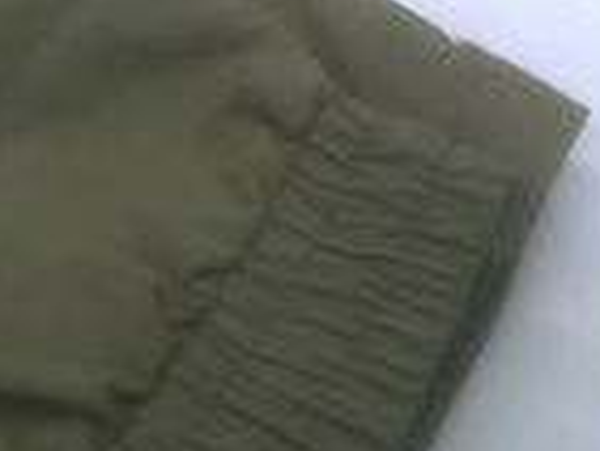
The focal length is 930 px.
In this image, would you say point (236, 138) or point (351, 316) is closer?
point (351, 316)

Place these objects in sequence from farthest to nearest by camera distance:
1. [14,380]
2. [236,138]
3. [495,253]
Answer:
[236,138] > [495,253] > [14,380]

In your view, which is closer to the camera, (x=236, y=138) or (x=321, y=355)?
(x=321, y=355)

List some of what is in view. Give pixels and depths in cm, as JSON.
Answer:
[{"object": "gathered waistband", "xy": [300, 312], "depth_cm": 19.2}]

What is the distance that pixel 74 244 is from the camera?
0.654 feet

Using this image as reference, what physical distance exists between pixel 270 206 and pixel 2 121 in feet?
0.273

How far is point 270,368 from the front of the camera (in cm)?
18.5

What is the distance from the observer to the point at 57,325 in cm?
18.3

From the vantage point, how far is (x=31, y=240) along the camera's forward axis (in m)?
0.199

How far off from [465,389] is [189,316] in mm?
64

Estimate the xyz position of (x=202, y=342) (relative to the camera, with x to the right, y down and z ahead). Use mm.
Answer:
(-20, 24, 188)

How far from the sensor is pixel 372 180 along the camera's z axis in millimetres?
204

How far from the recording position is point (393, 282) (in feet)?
0.631

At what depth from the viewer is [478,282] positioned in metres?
0.192

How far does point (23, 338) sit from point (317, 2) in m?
0.121

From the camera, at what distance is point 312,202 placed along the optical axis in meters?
0.205

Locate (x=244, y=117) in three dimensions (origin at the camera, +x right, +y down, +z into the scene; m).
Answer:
(-0.014, -0.026, 0.220)

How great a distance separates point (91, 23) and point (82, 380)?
0.350 ft
